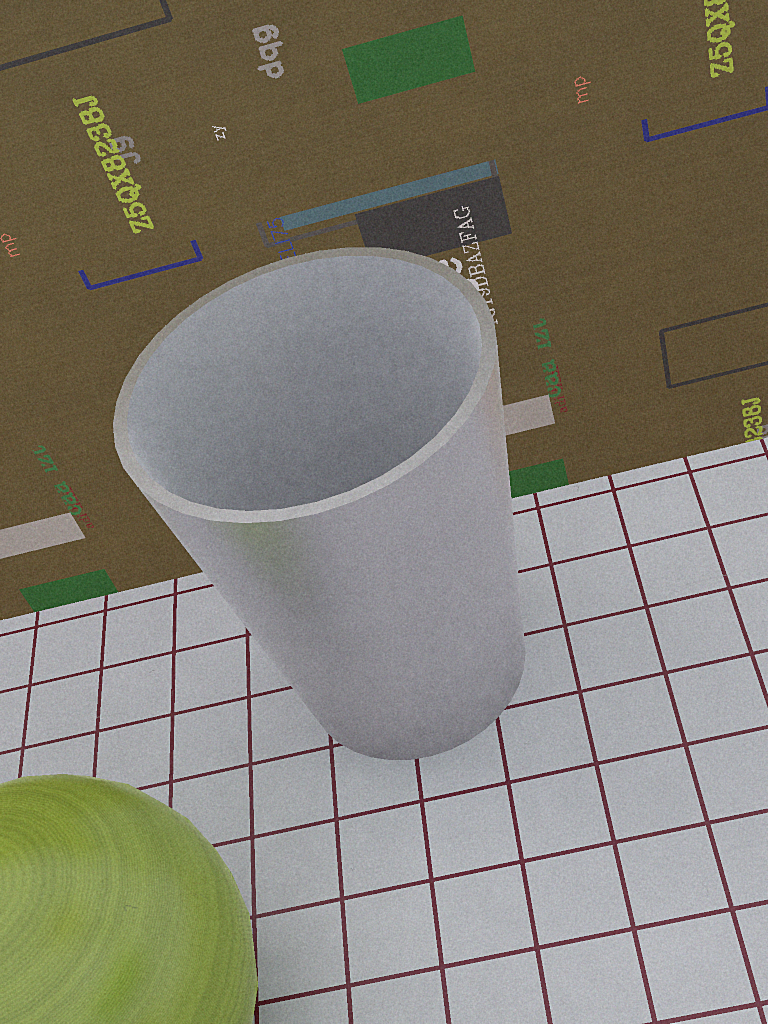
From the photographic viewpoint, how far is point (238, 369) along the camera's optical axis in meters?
0.323

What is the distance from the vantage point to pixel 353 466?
0.348 m

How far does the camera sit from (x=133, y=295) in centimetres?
73.9

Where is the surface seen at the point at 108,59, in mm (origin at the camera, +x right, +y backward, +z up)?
(-125, -645, 205)

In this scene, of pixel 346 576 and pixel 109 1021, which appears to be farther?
pixel 346 576

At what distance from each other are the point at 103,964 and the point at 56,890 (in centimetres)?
1.6

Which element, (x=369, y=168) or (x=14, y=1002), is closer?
(x=14, y=1002)

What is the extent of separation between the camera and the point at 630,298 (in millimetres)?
769

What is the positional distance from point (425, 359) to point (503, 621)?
0.062 meters

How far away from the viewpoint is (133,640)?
1.271 ft

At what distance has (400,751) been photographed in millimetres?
336

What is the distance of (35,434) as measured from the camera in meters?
0.801

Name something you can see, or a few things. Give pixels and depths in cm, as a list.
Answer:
- cup (322, 420): 33.9 cm

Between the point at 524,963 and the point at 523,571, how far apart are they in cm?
10.7

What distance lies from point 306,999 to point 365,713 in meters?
0.062

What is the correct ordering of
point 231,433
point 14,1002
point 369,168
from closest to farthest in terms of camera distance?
point 14,1002 < point 231,433 < point 369,168

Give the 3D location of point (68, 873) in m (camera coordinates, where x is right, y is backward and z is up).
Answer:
(-0.057, -0.255, -0.065)

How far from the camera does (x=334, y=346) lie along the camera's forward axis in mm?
326
